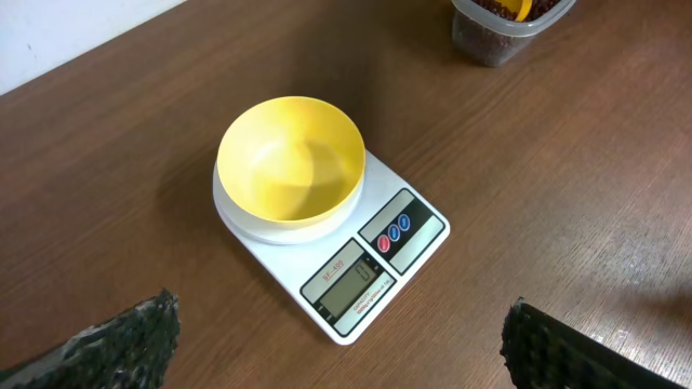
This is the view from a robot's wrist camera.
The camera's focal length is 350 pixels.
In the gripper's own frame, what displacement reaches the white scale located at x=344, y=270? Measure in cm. Measured from the fingertips in the end effector's frame, the white scale located at x=344, y=270 lies 0.2 cm to the left, 12.4 cm down and 17.8 cm forward.
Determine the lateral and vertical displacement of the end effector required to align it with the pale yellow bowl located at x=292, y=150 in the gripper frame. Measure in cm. It's 5.1 cm to the left and 3.7 cm down in the gripper's frame.
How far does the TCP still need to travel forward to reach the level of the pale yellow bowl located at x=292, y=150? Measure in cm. I'd say 24.8 cm.
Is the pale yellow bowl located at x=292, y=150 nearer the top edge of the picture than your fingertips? Yes.
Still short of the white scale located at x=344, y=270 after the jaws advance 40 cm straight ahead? No.
